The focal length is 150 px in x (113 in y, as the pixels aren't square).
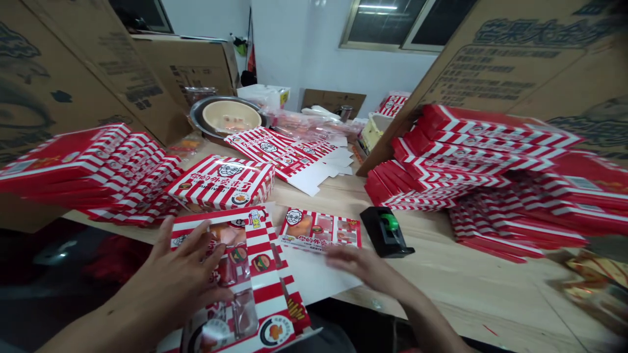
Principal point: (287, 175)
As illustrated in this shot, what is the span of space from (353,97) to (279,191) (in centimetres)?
181.9

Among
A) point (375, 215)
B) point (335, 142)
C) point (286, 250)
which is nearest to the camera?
point (286, 250)

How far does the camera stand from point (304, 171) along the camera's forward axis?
591 millimetres

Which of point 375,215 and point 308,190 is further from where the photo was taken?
point 308,190

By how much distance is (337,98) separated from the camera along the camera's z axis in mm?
1720

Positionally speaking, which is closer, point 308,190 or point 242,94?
point 308,190

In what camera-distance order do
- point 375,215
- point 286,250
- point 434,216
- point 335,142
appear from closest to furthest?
point 286,250
point 375,215
point 434,216
point 335,142

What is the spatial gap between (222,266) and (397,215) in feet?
1.731

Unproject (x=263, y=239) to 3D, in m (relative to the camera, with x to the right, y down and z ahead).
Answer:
(-0.033, 0.116, 0.212)

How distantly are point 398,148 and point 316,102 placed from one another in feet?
5.926

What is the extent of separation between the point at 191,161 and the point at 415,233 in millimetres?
827

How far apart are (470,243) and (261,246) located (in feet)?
1.836

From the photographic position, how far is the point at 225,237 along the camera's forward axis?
25.1cm

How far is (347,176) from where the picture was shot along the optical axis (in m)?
0.616

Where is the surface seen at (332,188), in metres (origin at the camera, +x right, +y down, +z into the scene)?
(0.163, 0.063, 0.565)

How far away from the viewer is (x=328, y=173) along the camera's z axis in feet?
1.988

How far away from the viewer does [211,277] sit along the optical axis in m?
0.202

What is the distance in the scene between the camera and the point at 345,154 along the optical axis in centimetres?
72.1

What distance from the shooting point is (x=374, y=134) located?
0.549m

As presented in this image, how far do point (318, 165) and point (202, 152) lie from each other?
497 mm

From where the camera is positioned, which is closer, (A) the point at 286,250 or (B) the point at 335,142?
(A) the point at 286,250

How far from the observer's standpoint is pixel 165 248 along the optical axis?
175 mm

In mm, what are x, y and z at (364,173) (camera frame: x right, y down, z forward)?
(295, -7, 598)
